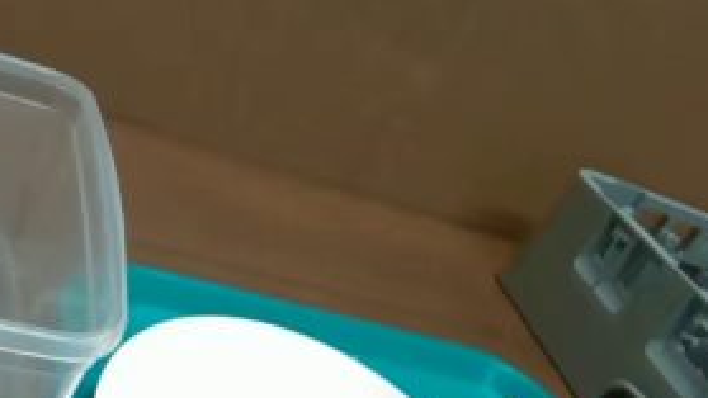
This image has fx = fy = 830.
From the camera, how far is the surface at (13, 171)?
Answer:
36 cm
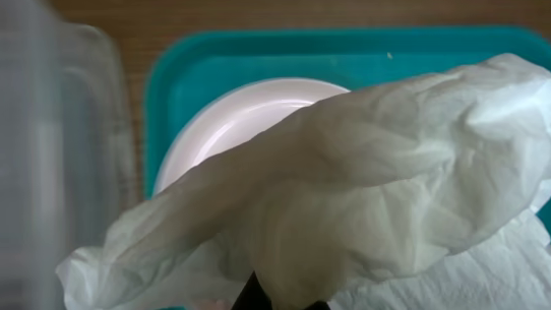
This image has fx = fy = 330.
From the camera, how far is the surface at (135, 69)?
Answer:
25 cm
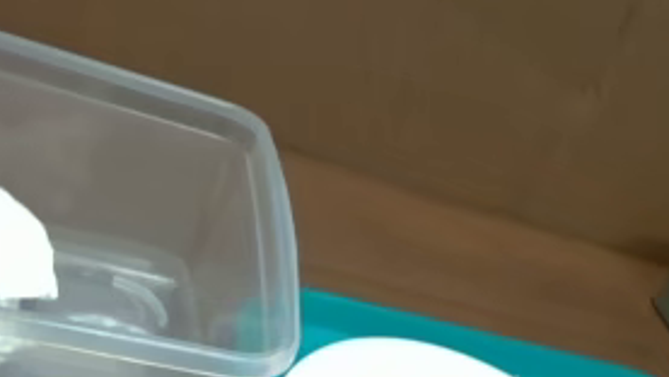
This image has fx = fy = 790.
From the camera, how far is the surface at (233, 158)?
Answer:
36 cm
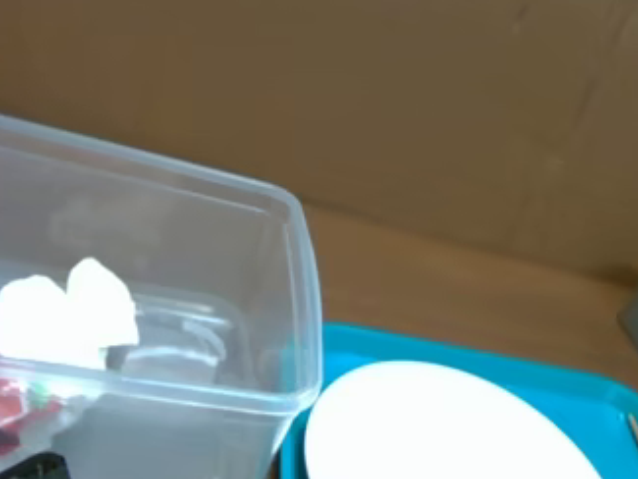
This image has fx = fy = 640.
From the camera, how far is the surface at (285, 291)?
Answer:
32 cm
